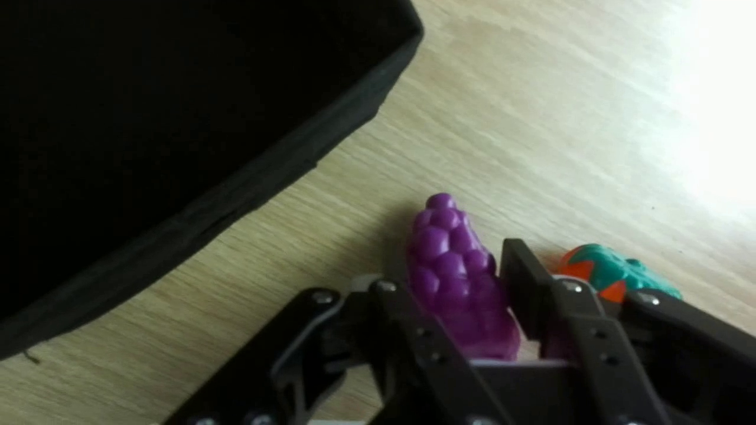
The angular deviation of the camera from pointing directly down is 11 degrees.
